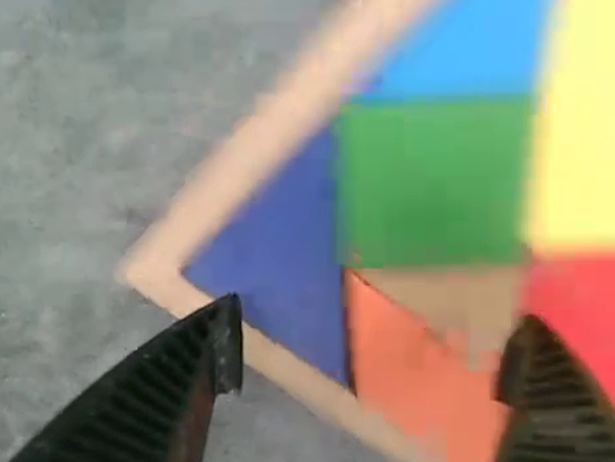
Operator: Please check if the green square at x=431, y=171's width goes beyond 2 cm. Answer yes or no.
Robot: Yes
